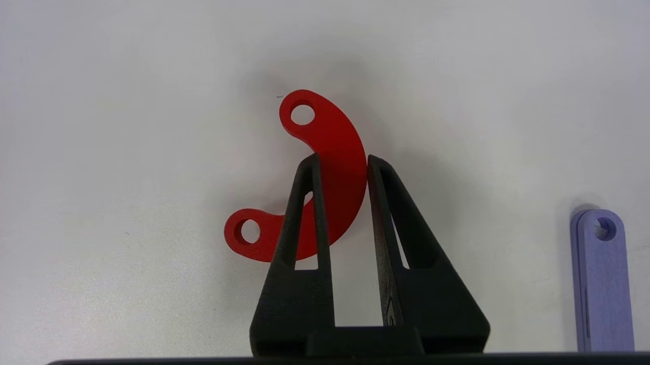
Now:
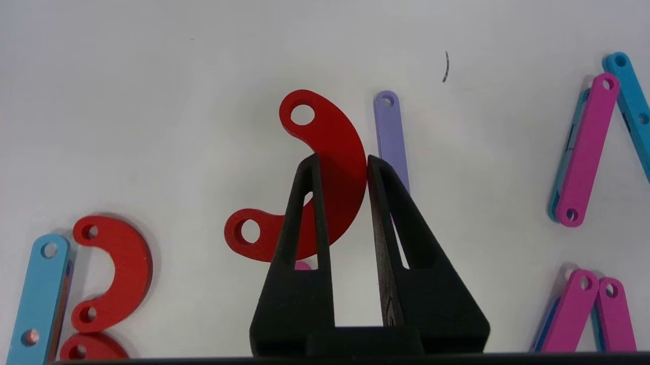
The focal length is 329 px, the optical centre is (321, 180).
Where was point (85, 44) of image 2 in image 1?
[117, 97]
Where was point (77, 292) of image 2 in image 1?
out of view
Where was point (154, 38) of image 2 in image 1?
[219, 91]
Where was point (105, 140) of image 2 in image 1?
[135, 258]
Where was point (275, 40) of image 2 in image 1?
[409, 104]
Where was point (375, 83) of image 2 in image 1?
[572, 189]
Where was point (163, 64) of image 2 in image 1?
[231, 135]
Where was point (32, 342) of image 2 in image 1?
out of view
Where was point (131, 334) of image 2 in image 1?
out of view
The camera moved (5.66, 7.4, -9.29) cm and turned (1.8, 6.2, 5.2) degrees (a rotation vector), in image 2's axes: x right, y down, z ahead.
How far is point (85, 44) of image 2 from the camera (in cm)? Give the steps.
Same point in image 1: (117, 97)
Lens distortion: small
Without the rotation = (117, 97) rotated by (-1.8, -6.2, -5.2) degrees = (59, 124)
Shift in y = 124 - 44 = 80 px
Pixels from centre = 124 - 180 = -56 px
Depth = (focal length * move down - pixels from centre * move ahead) / shift = (329 * 7.4 - (-56) * (-9.29)) / 80 = (2434.6 - 520.24) / 80 = 1914.36 / 80 = 23.9 cm
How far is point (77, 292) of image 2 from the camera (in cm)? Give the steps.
Same point in image 1: out of view, so can't triangulate
Depth by eye: about 20.5 cm
